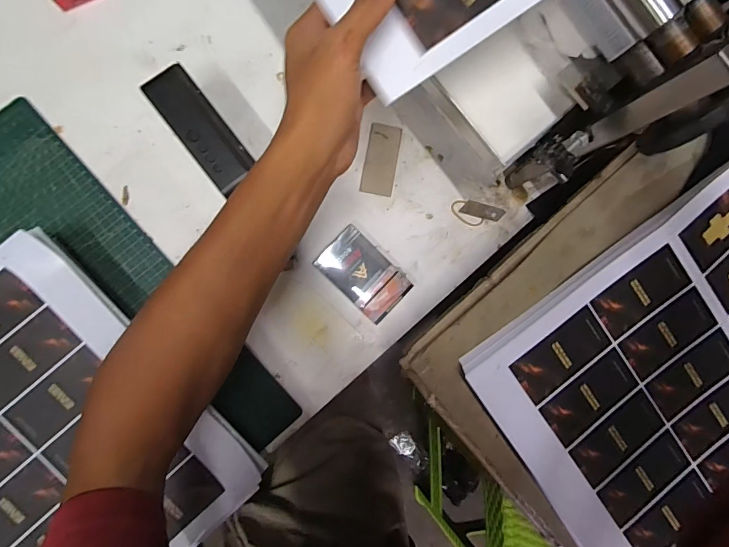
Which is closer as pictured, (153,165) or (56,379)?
(56,379)

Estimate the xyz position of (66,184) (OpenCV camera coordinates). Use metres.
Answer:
(-0.315, -0.094, 0.420)

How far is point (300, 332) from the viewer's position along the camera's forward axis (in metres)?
0.437

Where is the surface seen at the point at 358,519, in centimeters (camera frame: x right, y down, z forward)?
(-0.8, 32.6, 52.8)

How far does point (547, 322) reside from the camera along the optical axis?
1.188ft

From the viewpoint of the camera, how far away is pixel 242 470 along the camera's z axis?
38.5cm

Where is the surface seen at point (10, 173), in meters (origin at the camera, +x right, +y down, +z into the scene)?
(-0.364, -0.103, 0.409)

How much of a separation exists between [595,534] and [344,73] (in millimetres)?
448

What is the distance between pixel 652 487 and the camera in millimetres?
375

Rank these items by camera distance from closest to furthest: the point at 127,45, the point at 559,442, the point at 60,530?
1. the point at 60,530
2. the point at 559,442
3. the point at 127,45

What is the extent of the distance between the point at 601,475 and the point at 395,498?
297 mm

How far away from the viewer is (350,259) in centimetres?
43.5

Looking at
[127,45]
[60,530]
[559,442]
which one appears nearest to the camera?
[60,530]

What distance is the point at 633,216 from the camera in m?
0.400

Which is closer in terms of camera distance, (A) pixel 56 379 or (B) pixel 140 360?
(B) pixel 140 360

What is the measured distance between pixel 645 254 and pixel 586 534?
267 mm

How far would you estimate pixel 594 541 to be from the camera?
37.0cm

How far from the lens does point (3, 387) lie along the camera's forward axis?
36.5 cm

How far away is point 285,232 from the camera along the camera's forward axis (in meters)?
0.270

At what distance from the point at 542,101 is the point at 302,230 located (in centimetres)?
25.0

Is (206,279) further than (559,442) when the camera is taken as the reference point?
No

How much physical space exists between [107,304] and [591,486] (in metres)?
0.492

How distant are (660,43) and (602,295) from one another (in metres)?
0.205
